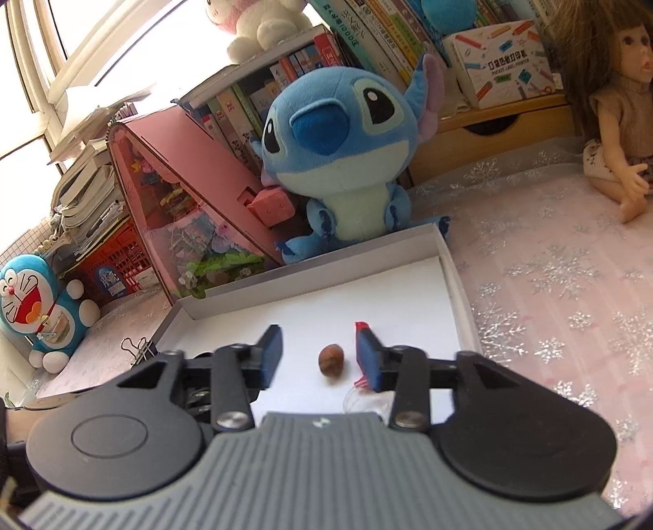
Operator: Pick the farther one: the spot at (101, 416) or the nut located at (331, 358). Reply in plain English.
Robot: The nut located at (331, 358) is more distant.
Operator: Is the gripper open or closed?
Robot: The gripper is open, with a gap between its two fingers.
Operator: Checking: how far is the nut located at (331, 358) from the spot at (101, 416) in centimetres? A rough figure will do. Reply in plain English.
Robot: About 16 centimetres, straight-line.
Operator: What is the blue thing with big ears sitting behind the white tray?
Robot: It is a plush toy of Stitch.
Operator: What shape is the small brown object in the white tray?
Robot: It is roundish, like a slightly stretched ball.
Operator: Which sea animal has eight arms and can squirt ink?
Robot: An octopus
